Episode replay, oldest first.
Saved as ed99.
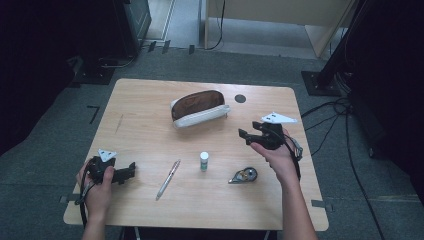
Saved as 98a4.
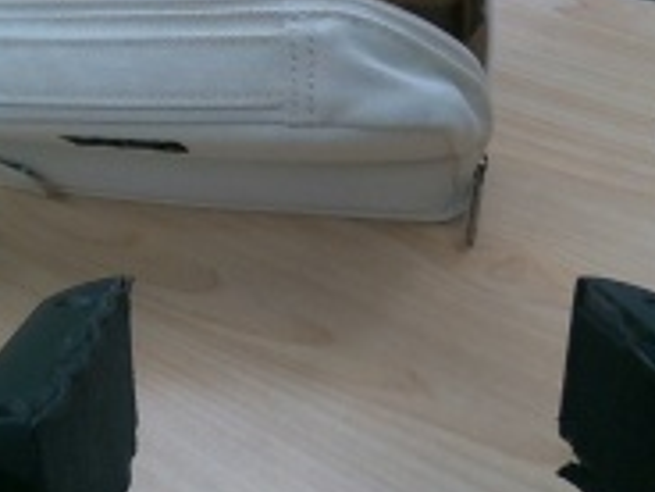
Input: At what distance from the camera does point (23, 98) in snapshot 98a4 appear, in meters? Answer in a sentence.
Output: Along the camera's viewing axis, point (23, 98) in snapshot 98a4 is 0.228 meters out.
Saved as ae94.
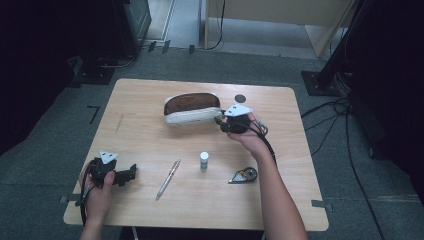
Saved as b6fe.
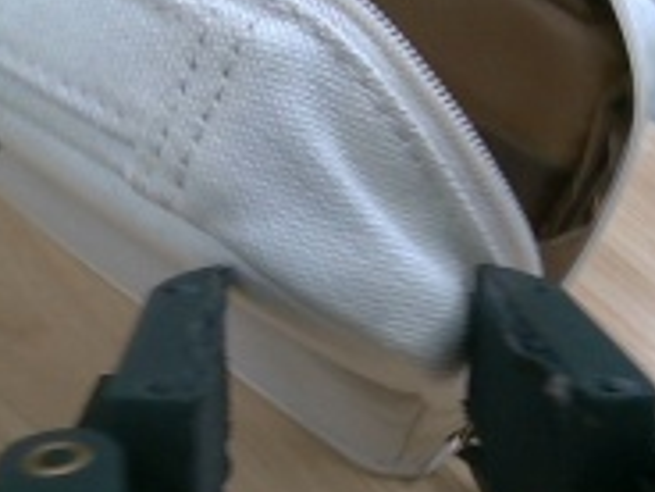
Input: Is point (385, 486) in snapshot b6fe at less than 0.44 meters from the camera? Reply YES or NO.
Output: YES
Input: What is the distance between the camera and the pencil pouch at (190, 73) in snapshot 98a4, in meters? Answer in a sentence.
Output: The pencil pouch at (190, 73) in snapshot 98a4 lies at roughly 0.218 meters from the camera.
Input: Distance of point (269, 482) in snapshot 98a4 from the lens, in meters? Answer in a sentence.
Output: Point (269, 482) in snapshot 98a4 appears at a camera distance of 0.231 meters.
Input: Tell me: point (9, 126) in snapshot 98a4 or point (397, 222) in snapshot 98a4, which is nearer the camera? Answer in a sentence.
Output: Of point (9, 126) in snapshot 98a4 and point (397, 222) in snapshot 98a4, nearest the camera position is point (9, 126) in snapshot 98a4.
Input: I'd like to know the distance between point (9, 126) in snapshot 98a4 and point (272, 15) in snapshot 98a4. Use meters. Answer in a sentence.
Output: Between point (9, 126) in snapshot 98a4 and point (272, 15) in snapshot 98a4, the distance is 0.091 meters.
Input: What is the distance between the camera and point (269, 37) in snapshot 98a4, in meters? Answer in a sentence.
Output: The photo places point (269, 37) in snapshot 98a4 at a depth of 0.212 meters.
